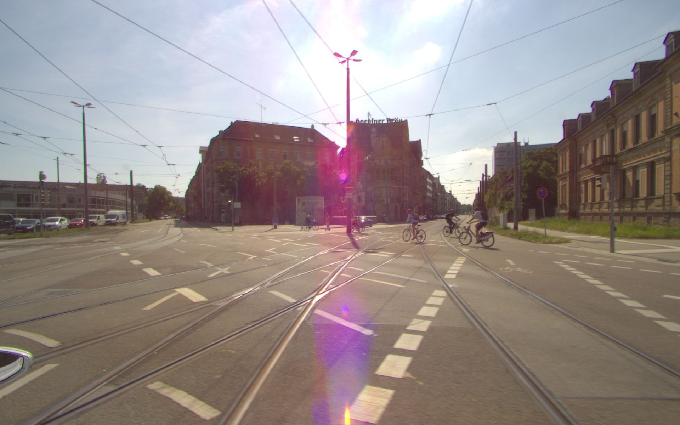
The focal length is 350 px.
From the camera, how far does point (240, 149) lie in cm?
6631

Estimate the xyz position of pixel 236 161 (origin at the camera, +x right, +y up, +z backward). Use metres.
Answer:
(-19.74, 10.45, -65.72)

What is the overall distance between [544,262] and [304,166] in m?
62.9

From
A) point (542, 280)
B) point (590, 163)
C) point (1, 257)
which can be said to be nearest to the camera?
point (542, 280)

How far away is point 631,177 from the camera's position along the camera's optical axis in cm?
3011

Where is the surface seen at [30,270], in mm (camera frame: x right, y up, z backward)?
(-9038, -1428, -10132)

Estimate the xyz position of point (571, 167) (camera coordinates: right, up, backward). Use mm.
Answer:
(30036, 6421, -45169)

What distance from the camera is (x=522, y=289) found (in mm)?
7090

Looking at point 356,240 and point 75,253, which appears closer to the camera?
point 75,253

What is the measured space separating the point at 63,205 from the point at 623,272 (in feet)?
276

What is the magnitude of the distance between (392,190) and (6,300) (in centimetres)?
7473

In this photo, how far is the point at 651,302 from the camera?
6.26 metres

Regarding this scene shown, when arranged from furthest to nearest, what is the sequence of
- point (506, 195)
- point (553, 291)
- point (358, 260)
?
point (506, 195) > point (358, 260) > point (553, 291)

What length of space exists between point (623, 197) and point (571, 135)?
15.8 meters

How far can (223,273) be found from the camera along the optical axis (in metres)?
9.30

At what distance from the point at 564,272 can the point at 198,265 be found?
34.6 feet

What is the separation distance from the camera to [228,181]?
56.5 metres

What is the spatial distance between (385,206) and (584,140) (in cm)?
4145

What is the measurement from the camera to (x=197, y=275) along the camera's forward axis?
8921 mm

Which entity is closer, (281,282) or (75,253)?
(281,282)

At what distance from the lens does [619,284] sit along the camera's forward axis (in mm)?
7891

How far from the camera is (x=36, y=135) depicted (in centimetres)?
1861
